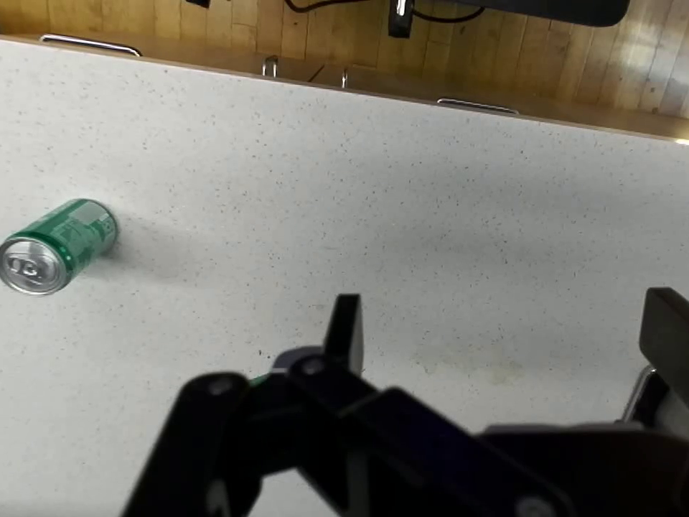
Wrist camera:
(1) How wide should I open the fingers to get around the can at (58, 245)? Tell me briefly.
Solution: Somewhere near 6.1 centimetres.
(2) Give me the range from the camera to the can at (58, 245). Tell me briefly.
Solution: 43.8 centimetres or so.
